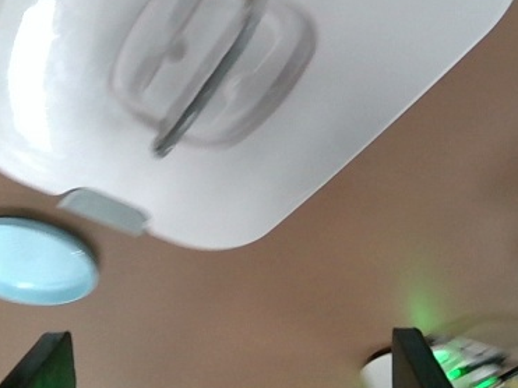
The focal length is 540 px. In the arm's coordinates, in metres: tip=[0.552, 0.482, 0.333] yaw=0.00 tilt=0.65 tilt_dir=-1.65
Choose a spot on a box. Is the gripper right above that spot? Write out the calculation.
Box: pixel (238, 17)
Spot straight below the gripper: (261, 19)
Gap right in the picture ≈ -0.013 m
Gap up in the picture ≈ 0.002 m
Picture right, in the arm's axes = (cos(yaw), sin(yaw)) = (cos(0.00), sin(0.00)) = (1.000, 0.000)
Picture up, in the arm's axes = (-sin(yaw), cos(yaw)) = (0.000, 1.000)
Move = gap right × picture right + gap up × picture up = -0.013 × (1.000, 0.000) + 0.002 × (0.000, 1.000) = (-0.013, 0.002) m
New position = tip + move = (0.552, 0.482) + (-0.013, 0.002) = (0.539, 0.484) m
Distance to move = √((-0.013)² + 0.002²) = 0.013 m
Lined up (within 0.02 m)? 0.013 < 0.02, so yes
